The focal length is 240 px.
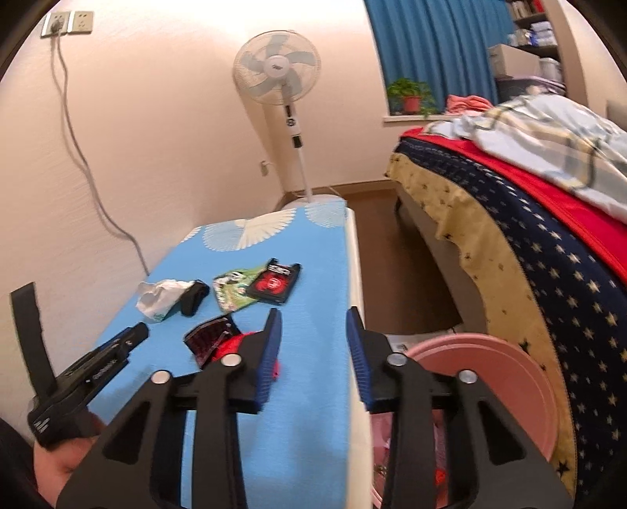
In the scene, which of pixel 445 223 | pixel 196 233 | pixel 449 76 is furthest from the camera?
pixel 449 76

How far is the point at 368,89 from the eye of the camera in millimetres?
1193

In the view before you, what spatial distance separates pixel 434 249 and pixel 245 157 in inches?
36.65

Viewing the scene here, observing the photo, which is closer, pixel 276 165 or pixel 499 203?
pixel 499 203

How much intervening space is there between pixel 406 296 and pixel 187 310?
2.206ft

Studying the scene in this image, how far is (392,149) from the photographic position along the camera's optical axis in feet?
4.59

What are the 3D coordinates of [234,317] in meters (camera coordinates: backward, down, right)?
(-0.330, 0.088, -0.115)

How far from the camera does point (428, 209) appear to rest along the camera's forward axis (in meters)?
0.65

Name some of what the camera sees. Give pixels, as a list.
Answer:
- pink bin (510, 376)

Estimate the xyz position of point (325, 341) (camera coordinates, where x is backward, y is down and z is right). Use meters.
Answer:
(-0.260, 0.095, 0.014)

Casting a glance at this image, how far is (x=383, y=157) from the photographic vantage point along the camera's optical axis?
4.718 ft

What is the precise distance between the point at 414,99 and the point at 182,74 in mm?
1509

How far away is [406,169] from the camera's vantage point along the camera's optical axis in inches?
32.91

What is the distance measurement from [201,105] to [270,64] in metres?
0.45

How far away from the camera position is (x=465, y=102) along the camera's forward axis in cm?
120.4

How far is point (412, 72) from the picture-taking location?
150.2 cm

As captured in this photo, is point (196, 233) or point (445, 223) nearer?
point (445, 223)

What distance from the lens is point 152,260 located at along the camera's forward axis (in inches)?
19.56
